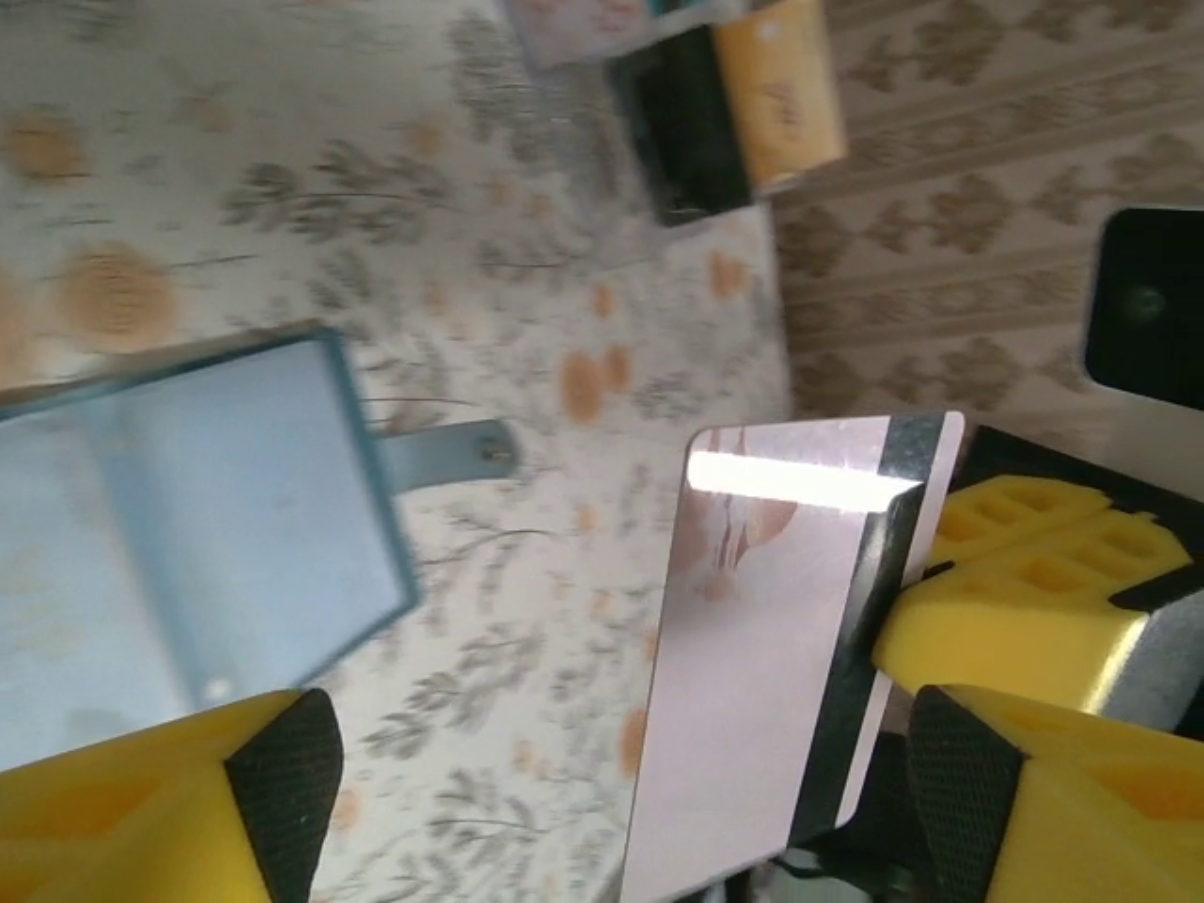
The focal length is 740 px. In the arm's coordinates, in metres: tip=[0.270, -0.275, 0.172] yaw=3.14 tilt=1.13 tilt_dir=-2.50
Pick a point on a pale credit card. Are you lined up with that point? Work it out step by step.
Pale credit card: at (772, 640)
Going straight down, the gripper lands at: (70, 647)
Gap right in the picture ≈ 0.027 m
Gap up in the picture ≈ 0.008 m
Picture right, in the arm's axes = (cos(yaw), sin(yaw)) = (cos(3.14), sin(3.14)) = (-1.000, 0.002)
Picture up, in the arm's axes = (-sin(yaw), cos(yaw)) = (-0.002, -1.000)
Move = gap right × picture right + gap up × picture up = 0.027 × (-1.000, 0.002) + 0.008 × (-0.002, -1.000) = (-0.027, -0.008) m
New position = tip + move = (0.270, -0.275) + (-0.027, -0.008) = (0.243, -0.283) m
Length of the move = √((-0.027)² + (-0.008)²) = 0.028 m
Lined up (within 0.02 m)? 0.028 ≥ 0.02, so no
